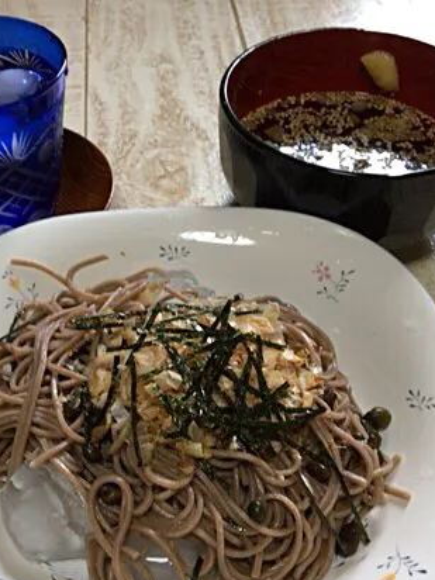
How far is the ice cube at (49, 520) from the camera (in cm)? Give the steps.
Edges: (45, 466), (45, 563)
Physical size ≈ 3.4 cm
Size in pixels = 563 - 466 = 97 px
Focal length ≈ 760 px
Depth = focal length · physical size / size in pixels = 760 · 3.4 / 97 = 26.6 cm
